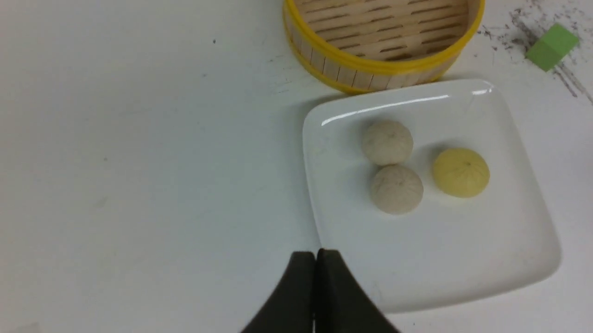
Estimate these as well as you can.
**Question:** If a lid made to fit the off-white steamed bun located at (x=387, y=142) were put over the plate located at (x=451, y=253), would it be too small?
**Answer:** yes

**Question:** Laying a cloth over one half of the frame, left or right, which half leaves the plate located at (x=451, y=253) uncovered?
**Answer:** left

**Question:** With the off-white steamed bun in the right hand and the plate located at (x=451, y=253) in the left, each pinched across its width, which hand has the larger gap between its fingers, right arm or left arm?
**Answer:** left arm

**Question:** If the off-white steamed bun gets towed away from the middle of the image, which side goes first, right or left?
**Answer:** right

